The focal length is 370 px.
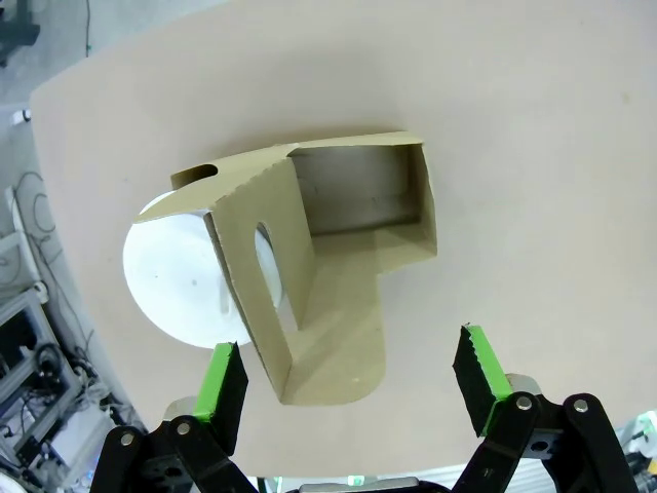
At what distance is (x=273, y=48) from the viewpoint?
0.294 metres

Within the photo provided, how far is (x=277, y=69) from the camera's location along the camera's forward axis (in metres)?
0.301

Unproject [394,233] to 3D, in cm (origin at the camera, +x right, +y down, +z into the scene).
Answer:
(5.8, -1.6, 32.0)

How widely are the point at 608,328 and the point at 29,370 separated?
207.7 centimetres

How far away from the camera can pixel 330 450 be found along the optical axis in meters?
0.458

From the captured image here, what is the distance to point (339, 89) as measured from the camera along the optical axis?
0.303 m

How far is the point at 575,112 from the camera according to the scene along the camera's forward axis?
0.284 m

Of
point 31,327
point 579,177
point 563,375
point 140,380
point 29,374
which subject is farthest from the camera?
point 31,327

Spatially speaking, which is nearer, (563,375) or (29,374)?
(563,375)

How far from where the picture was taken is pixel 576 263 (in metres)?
0.336

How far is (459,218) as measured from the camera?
33.4 centimetres

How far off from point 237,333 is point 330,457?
36.7 cm

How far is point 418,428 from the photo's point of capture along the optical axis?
431 mm

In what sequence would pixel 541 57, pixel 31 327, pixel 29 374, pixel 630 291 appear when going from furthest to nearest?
1. pixel 31 327
2. pixel 29 374
3. pixel 630 291
4. pixel 541 57

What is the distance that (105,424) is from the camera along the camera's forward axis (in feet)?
5.740

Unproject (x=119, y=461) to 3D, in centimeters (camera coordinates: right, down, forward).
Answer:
(-5.4, 5.4, 7.5)

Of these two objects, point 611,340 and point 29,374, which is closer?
point 611,340

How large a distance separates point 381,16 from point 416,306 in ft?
0.914

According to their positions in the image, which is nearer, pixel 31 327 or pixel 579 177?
pixel 579 177

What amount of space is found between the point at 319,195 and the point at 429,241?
0.111 meters

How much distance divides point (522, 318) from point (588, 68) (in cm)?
27.2

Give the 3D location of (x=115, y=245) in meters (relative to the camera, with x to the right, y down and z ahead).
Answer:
(-0.243, -0.007, 0.379)
